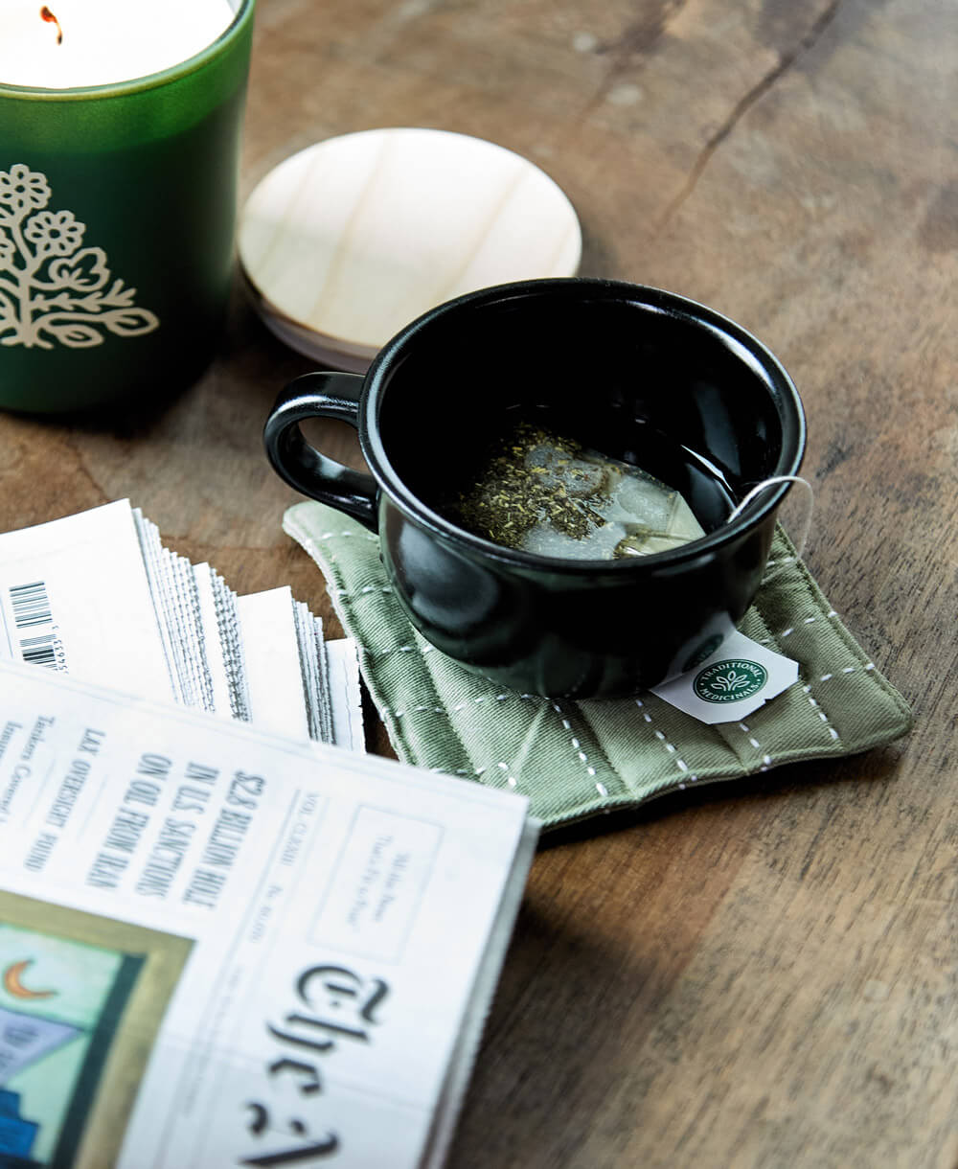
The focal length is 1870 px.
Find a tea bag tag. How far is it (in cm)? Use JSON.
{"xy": [730, 681], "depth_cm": 43.8}
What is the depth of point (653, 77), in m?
0.633
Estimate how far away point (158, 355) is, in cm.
50.1
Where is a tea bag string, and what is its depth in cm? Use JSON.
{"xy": [804, 519], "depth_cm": 48.9}
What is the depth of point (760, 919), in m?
0.414
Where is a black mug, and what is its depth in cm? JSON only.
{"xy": [610, 408], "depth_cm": 46.3}
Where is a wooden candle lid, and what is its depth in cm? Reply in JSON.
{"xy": [395, 235], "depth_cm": 54.3}
